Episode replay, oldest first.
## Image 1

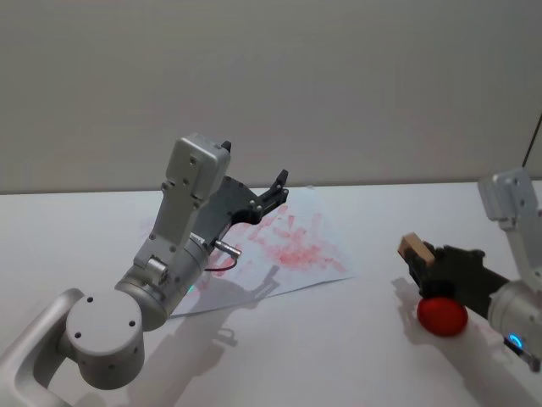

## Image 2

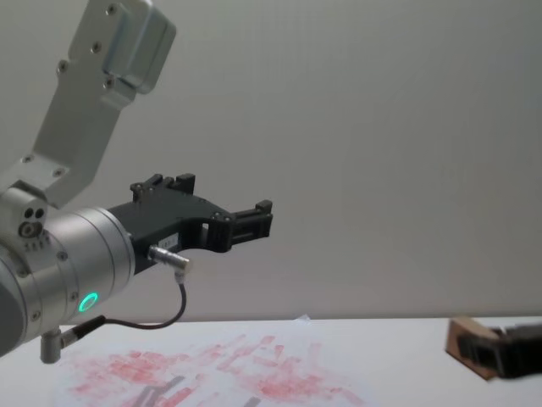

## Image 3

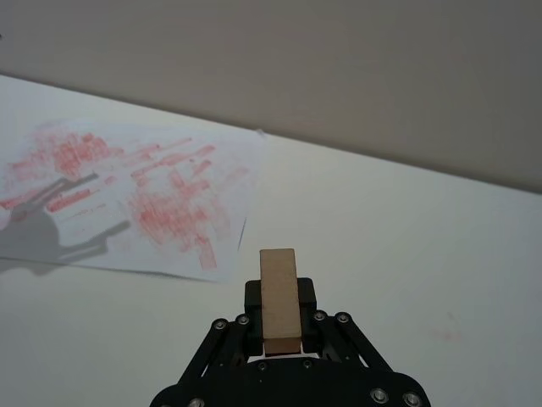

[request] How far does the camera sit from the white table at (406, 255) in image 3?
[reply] 27.8 centimetres
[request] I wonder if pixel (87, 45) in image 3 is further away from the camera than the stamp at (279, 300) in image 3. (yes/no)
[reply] yes
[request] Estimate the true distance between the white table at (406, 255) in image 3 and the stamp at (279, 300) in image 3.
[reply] 16.5 centimetres
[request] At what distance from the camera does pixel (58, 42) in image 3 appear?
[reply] 41.9 centimetres
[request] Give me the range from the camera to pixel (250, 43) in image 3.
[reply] 33.0 centimetres
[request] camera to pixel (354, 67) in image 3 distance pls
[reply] 30.7 centimetres
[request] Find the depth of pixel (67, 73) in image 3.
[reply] 45.4 centimetres
